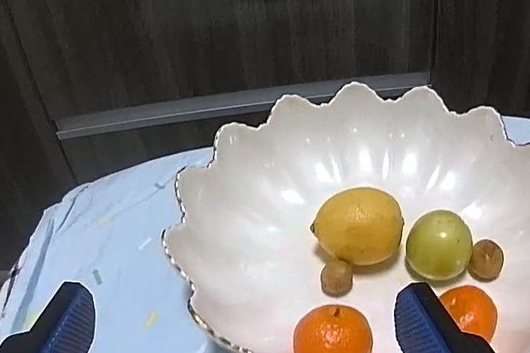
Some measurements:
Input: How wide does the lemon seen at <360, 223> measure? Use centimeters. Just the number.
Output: 6.0
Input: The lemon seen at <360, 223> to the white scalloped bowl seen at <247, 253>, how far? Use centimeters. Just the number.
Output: 9.1
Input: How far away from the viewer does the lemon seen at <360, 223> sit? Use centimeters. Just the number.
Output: 29.9
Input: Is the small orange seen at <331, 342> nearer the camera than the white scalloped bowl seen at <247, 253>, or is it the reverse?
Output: small orange
